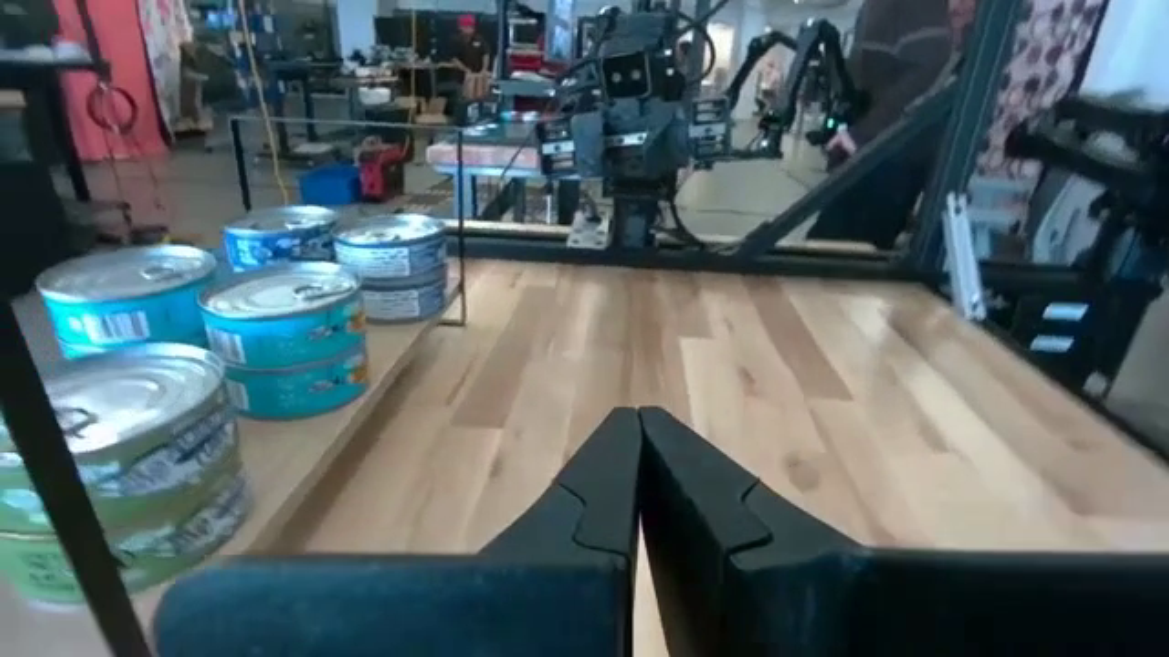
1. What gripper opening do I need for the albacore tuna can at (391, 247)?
7.8 cm
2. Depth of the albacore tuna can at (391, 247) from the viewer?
43.2 cm
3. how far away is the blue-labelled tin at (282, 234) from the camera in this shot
44.7 cm
